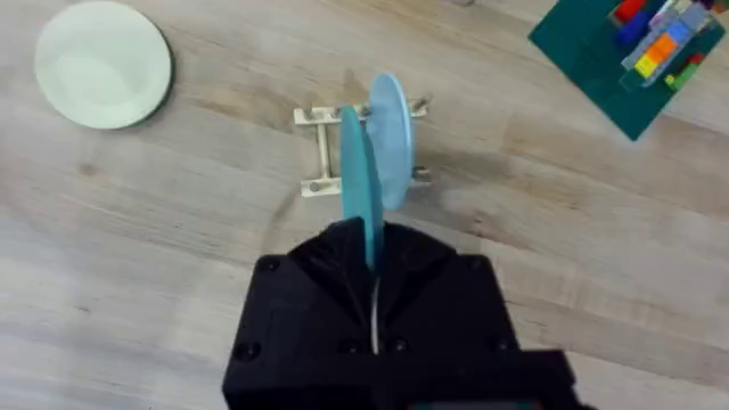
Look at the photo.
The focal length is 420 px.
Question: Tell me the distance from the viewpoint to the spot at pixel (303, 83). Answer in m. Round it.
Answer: 0.40 m from the camera.

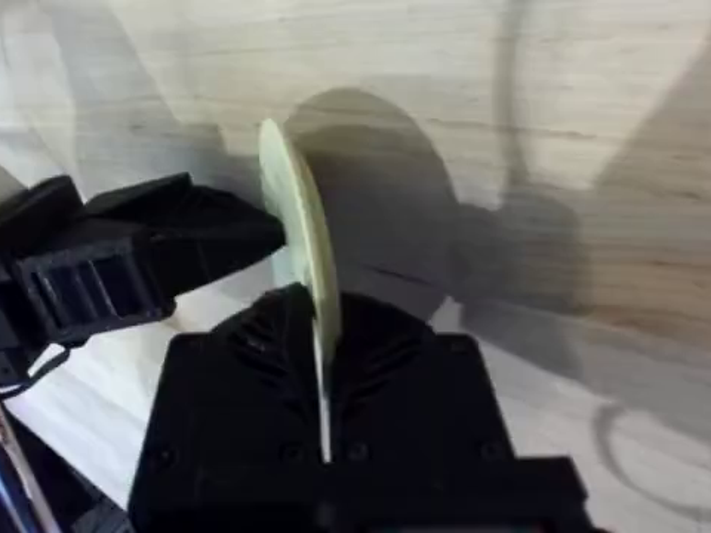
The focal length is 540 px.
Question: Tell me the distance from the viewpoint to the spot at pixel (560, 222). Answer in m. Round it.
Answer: 0.18 m from the camera.

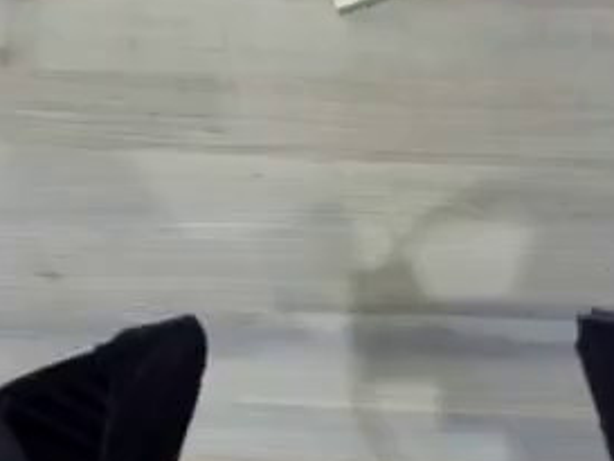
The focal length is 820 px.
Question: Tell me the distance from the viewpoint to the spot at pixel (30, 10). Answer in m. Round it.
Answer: 0.50 m from the camera.

